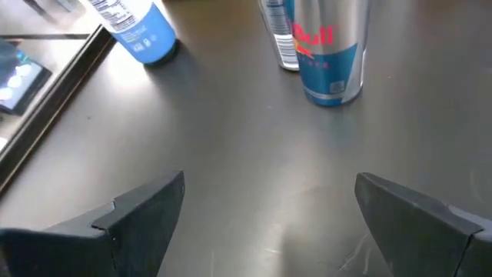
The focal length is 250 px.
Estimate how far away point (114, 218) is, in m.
0.06
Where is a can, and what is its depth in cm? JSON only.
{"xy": [330, 21], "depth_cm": 14.8}
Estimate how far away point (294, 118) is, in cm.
23.2
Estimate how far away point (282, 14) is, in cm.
19.6
